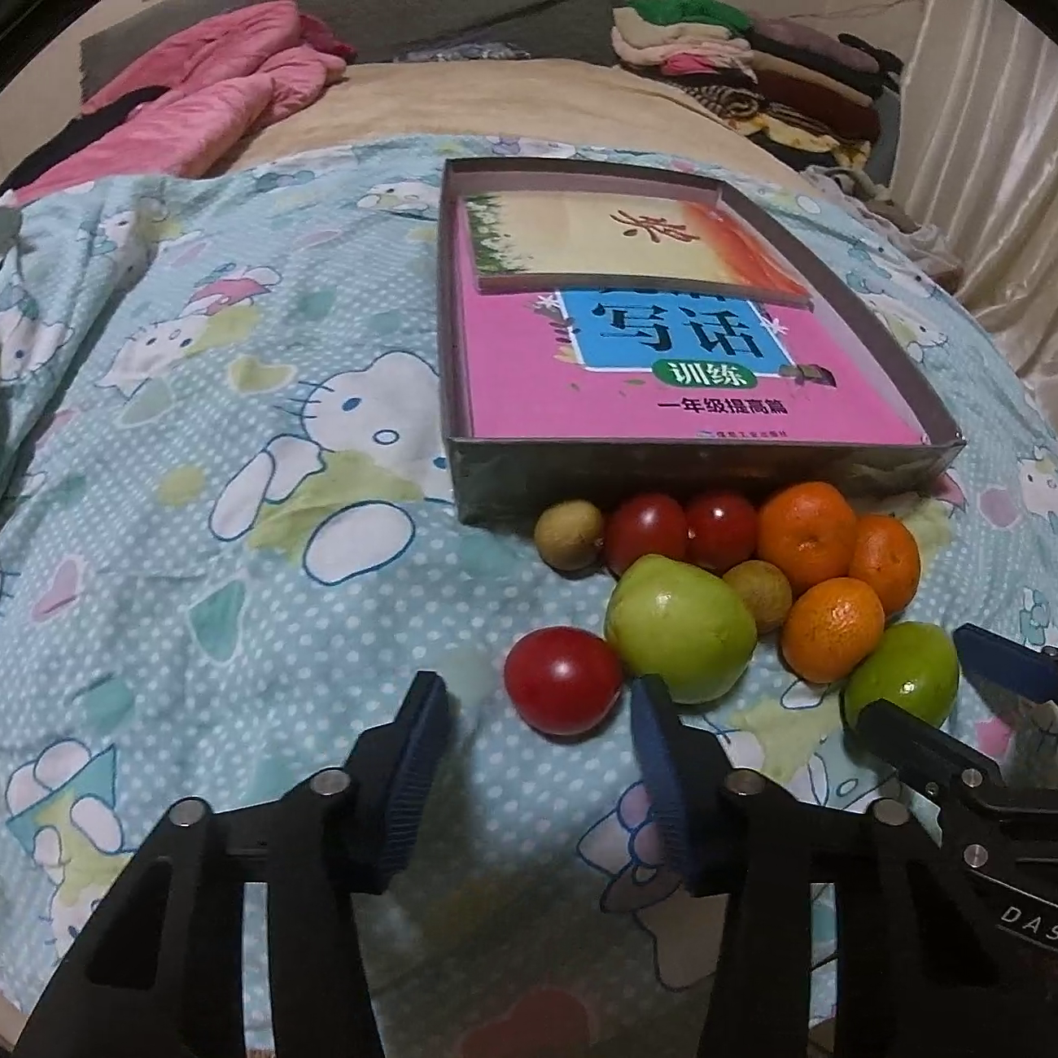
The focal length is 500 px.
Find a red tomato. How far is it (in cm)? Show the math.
Position in the image: (560, 674)
Edge pixels: (504, 681), (621, 681)
Apparent span = 621 - 504 = 117 px
Actual span: about 3.1 cm
Distance from the camera = focal length * actual span / apparent span = 500 * 3.1 / 117 = 13.2 cm
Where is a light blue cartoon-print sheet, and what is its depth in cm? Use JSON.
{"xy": [189, 556], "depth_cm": 14.4}
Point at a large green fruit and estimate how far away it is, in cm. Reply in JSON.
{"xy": [673, 622], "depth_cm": 12.7}
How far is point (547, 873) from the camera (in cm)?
11.2
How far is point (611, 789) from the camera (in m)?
0.12
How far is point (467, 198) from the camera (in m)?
0.27
